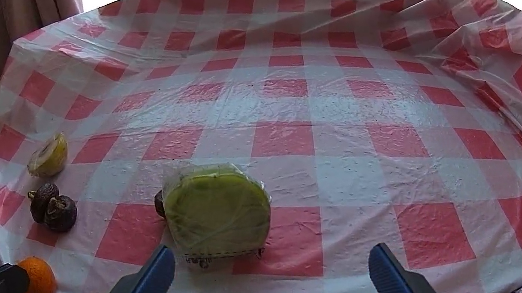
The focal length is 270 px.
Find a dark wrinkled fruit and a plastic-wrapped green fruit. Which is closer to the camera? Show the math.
Dark wrinkled fruit: pixel (60, 215), depth: about 17.6 cm
Plastic-wrapped green fruit: pixel (217, 211), depth: about 14.3 cm
Depths: 14.3 < 17.6
Closer: plastic-wrapped green fruit
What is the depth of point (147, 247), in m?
0.174
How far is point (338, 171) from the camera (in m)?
0.216
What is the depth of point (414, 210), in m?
0.181
